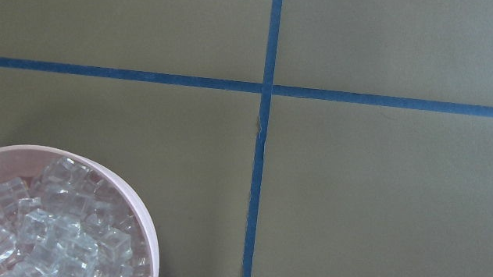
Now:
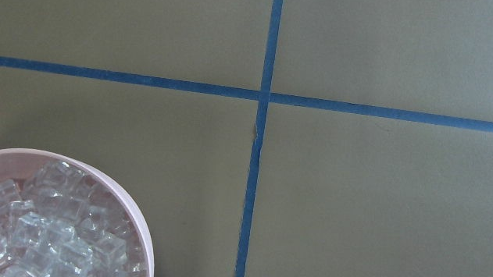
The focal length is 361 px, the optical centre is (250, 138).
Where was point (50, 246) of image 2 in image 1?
[57, 241]
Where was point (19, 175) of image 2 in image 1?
[27, 172]
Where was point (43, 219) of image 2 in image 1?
[50, 215]
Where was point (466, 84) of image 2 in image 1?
[474, 70]
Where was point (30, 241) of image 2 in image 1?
[38, 237]
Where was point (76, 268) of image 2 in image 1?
[83, 264]
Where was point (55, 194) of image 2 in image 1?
[62, 191]
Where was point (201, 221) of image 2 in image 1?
[207, 216]
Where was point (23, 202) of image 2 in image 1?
[30, 199]
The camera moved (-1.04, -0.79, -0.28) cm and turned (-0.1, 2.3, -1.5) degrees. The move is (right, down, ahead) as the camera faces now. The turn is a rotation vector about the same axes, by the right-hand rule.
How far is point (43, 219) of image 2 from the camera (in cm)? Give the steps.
Match in image 1: (50, 215)
Lens distortion: small
With the camera's turn undone = (50, 215) rotated by (0.1, -2.3, 1.5) degrees = (29, 211)
Parallax in x = 29 - 43 = -14 px
Pixels from centre = 29 - 250 = -221 px
Depth = (focal length * move right - pixels from centre * move ahead) / parallax = (361 * (-1.04) - (-221) * (-0.28)) / (-14) = (-375.44 - 61.88) / (-14) = -437.32 / (-14) = 31.2 cm
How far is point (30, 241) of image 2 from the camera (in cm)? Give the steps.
Match in image 1: (38, 237)
Lens distortion: small
With the camera's turn undone = (38, 237) rotated by (0.1, -2.3, 1.5) degrees = (16, 233)
Parallax in x = 16 - 30 = -14 px
Pixels from centre = 16 - 250 = -234 px
Depth = (focal length * move right - pixels from centre * move ahead) / parallax = (361 * (-1.04) - (-234) * (-0.28)) / (-14) = (-375.44 - 65.52) / (-14) = -440.96 / (-14) = 31.5 cm
